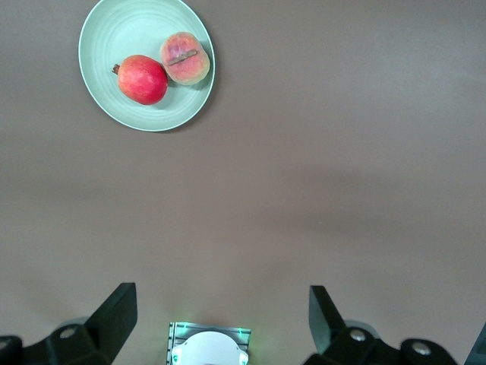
### Would it be wrong to say the pomegranate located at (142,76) is in the right half of the picture?
yes

### Suppose the image were accidentally flipped top-to-bottom. On which side of centre would the pomegranate then be, left or right?
left

